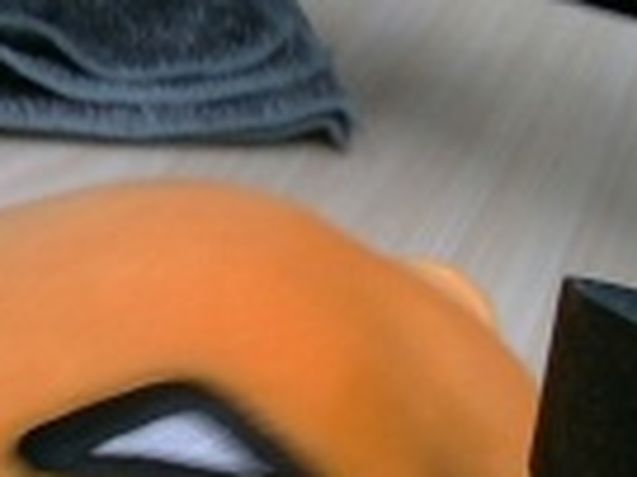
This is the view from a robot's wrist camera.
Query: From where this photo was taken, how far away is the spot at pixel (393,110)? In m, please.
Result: 0.380 m
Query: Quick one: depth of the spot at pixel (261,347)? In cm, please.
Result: 11.8 cm
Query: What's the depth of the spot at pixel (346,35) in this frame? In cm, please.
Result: 42.3 cm
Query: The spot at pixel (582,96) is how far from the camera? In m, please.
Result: 0.417 m
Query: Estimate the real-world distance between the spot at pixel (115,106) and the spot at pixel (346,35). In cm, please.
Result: 12.6 cm
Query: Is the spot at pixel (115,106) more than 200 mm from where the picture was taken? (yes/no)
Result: yes
